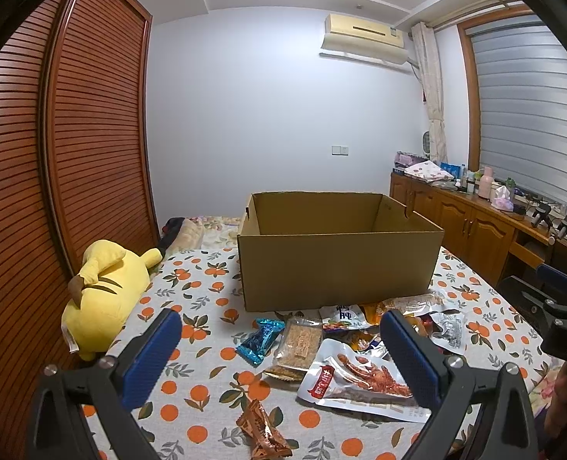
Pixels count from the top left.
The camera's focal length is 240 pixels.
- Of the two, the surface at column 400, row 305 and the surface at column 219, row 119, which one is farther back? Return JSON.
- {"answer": "surface at column 219, row 119"}
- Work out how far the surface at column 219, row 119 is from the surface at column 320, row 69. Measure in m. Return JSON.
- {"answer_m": 1.06}
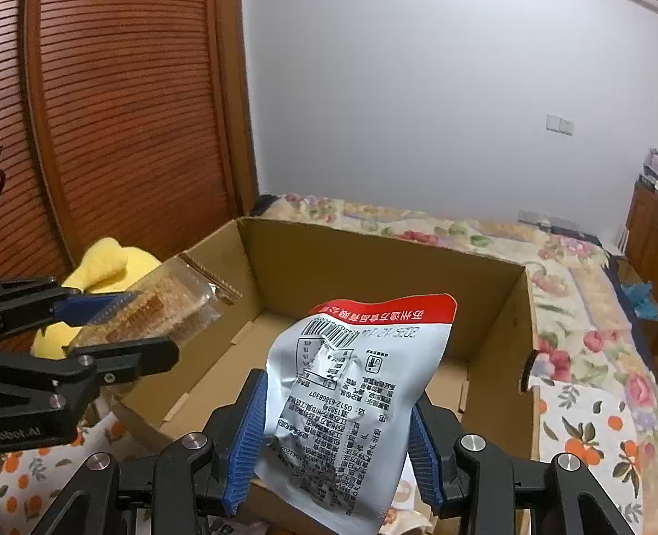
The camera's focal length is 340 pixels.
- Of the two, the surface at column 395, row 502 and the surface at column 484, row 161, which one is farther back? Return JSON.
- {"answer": "surface at column 484, row 161"}
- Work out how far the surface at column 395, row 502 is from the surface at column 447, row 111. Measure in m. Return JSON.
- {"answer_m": 1.91}
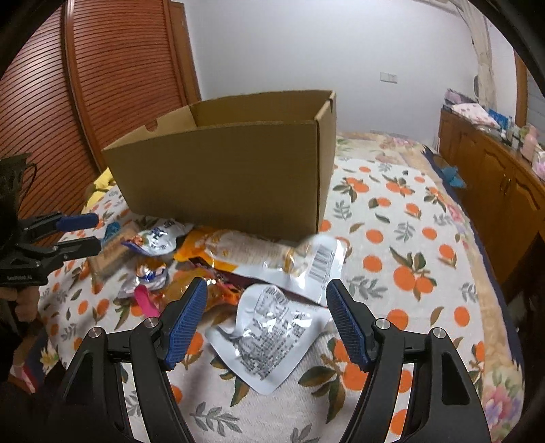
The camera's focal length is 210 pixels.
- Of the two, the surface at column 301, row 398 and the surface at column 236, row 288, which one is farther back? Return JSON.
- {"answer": "surface at column 236, row 288"}
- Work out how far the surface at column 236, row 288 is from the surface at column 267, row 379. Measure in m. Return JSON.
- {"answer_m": 0.08}
